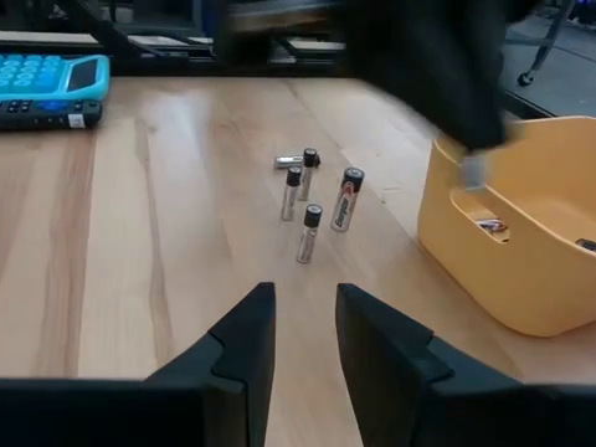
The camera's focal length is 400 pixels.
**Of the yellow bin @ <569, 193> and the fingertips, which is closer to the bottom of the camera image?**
the fingertips

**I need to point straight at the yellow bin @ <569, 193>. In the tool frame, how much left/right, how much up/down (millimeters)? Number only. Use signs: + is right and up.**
256, -42

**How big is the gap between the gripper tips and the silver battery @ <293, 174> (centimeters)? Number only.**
18.4

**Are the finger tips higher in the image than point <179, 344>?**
yes

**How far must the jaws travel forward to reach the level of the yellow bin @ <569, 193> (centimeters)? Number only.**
24.6

